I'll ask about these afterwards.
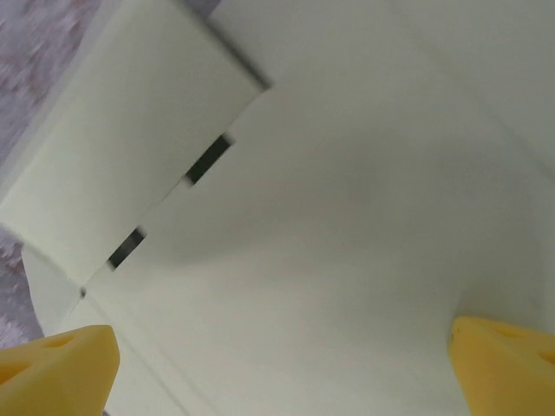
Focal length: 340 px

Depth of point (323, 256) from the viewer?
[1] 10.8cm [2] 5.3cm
[1]
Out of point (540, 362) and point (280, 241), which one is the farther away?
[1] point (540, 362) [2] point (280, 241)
[2]
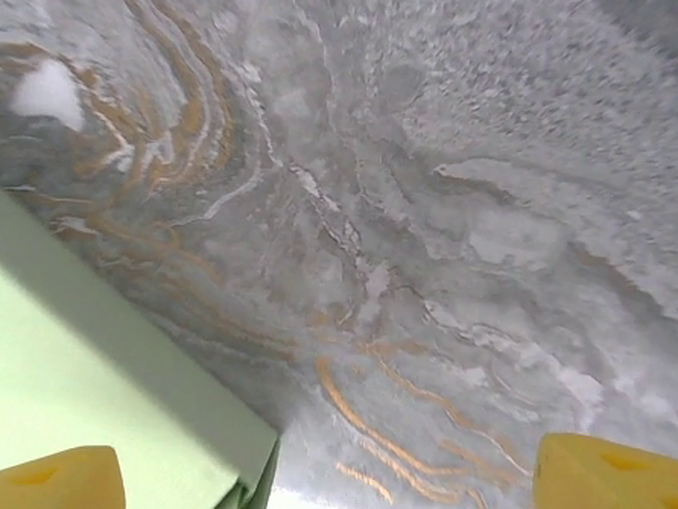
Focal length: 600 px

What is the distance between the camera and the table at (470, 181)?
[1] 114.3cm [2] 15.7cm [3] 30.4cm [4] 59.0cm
[2]
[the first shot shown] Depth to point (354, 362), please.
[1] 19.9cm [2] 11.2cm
[2]
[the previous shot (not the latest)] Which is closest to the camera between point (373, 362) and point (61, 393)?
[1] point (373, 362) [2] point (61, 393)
[2]
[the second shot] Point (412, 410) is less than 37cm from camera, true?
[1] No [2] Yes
[2]
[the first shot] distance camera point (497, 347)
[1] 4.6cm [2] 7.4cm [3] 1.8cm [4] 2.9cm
[2]
